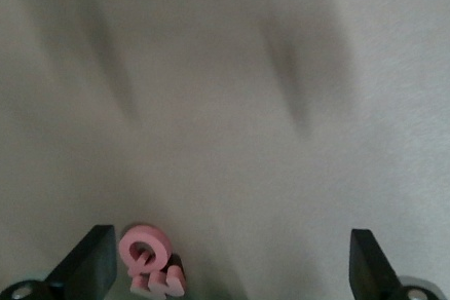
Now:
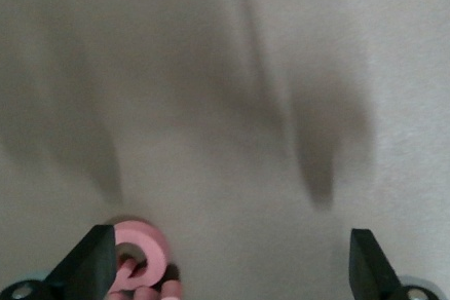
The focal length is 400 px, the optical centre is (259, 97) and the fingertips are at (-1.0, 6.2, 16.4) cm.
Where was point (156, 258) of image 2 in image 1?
[161, 252]
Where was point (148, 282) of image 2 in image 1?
[158, 267]
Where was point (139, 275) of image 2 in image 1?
[151, 263]
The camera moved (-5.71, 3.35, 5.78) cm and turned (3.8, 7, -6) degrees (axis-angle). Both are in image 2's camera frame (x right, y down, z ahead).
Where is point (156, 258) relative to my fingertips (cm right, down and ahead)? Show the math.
Match in image 1: (161, 252)
Lens distortion: small
With the camera's turn undone = (161, 252) rotated by (-3.8, -7, 6) degrees = (85, 276)
Parallax in x = 85 - 156 = -71 px
Pixels from centre = 85 - 259 = -174 px
Depth = (focal length * move right - pixels from centre * move ahead) / parallax = (400 * (-5.71) - (-174) * 5.78) / (-71) = (-2284 - (-1005.72)) / (-71) = -1278.28 / (-71) = 18.0 cm
Right of the camera = (x - centre x) * depth / focal length = (156 - 259) * 18.0 / 400 = -4.6 cm
Down from the camera = (y - centre y) * depth / focal length = (258 - 97) * 18.0 / 400 = 7.2 cm
From the fingertips = (right, down, depth) - fingertips = (-4.6, 7.2, 18.0) - (-1.0, 6.2, 16.4) = (-3.6, 1.0, 1.6) cm
Between the fingers? maybe
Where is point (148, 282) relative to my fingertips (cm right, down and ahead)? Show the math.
Match in image 1: (158, 267)
Lens distortion: small
With the camera's turn undone = (158, 267) rotated by (-3.8, -7, 6) degrees = (80, 292)
Parallax in x = 80 - 148 = -68 px
Pixels from centre = 80 - 259 = -179 px
Depth = (focal length * move right - pixels from centre * move ahead) / parallax = (400 * (-5.71) - (-179) * 5.78) / (-68) = (-2284 - (-1034.62)) / (-68) = -1249.38 / (-68) = 18.4 cm
Right of the camera = (x - centre x) * depth / focal length = (148 - 259) * 18.4 / 400 = -5.1 cm
Down from the camera = (y - centre y) * depth / focal length = (282 - 97) * 18.4 / 400 = 8.5 cm
From the fingertips = (right, down, depth) - fingertips = (-5.1, 8.5, 18.4) - (-1.0, 6.2, 16.4) = (-4.1, 2.3, 2.0) cm
Between the fingers? no
